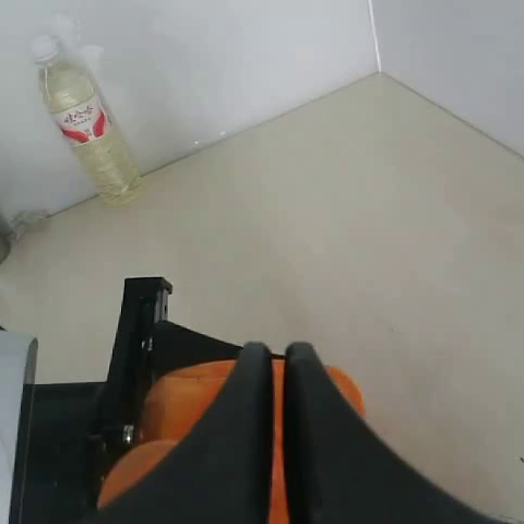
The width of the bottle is 0.059 metres.
